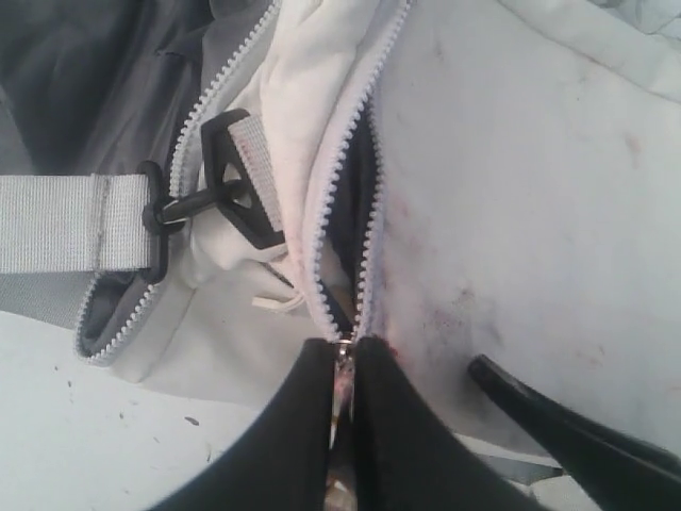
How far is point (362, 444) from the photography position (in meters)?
0.091

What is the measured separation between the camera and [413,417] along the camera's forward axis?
83 mm

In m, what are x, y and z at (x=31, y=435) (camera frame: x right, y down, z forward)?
(-0.161, 0.106, 0.276)

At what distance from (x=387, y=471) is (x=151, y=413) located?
26.5 centimetres

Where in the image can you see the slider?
[343,344]

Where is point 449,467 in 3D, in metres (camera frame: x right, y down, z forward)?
(0.014, 0.031, 0.070)

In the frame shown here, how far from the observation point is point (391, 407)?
8.6 cm

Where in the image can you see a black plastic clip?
(229, 192)

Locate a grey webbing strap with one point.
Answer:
(63, 217)

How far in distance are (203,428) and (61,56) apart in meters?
0.221

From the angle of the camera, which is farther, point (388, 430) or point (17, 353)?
point (17, 353)

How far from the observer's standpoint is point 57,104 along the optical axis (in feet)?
0.925

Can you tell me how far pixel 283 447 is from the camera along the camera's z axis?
7.3cm

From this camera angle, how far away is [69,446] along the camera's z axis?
0.282 m

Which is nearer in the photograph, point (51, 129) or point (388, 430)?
point (388, 430)

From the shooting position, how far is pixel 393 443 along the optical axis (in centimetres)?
7.6

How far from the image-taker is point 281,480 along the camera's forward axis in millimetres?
65

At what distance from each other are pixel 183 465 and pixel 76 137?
19.3 centimetres

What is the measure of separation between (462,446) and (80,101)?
283mm
